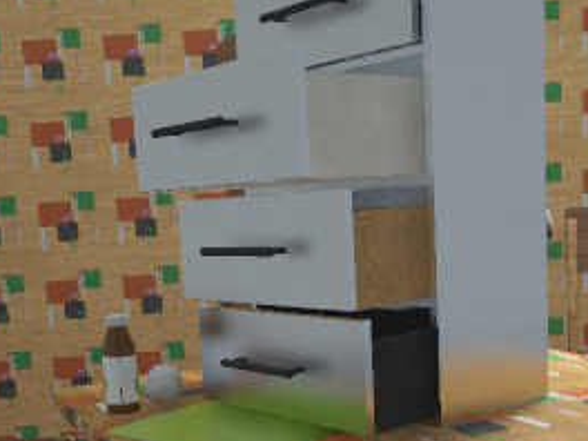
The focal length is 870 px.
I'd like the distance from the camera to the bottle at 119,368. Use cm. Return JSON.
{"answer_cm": 121.3}
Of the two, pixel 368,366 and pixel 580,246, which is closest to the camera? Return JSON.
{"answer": "pixel 368,366"}
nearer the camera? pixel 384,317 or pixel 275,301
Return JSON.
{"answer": "pixel 275,301"}
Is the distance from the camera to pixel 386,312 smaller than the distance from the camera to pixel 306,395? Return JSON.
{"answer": false}
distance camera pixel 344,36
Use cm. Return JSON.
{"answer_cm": 112.8}
